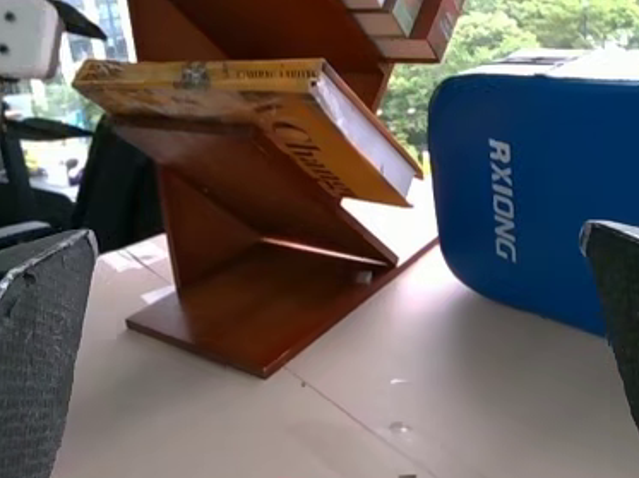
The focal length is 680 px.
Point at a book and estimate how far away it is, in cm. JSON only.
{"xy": [232, 88], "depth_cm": 36.2}
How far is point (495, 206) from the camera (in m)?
0.436
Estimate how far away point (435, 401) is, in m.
0.382
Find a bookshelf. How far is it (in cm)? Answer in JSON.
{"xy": [245, 280], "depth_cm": 55.3}
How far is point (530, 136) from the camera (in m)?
0.405
